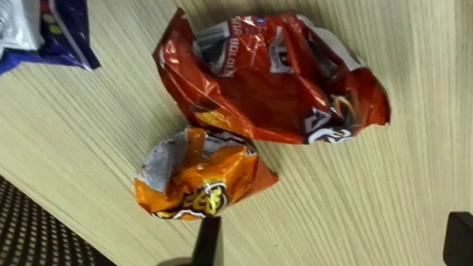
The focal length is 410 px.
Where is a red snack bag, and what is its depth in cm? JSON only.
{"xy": [266, 79], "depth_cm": 24.9}
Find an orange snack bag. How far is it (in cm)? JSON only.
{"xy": [203, 172], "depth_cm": 26.3}
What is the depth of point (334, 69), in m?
0.211
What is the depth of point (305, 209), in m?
0.394
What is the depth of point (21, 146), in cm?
34.1
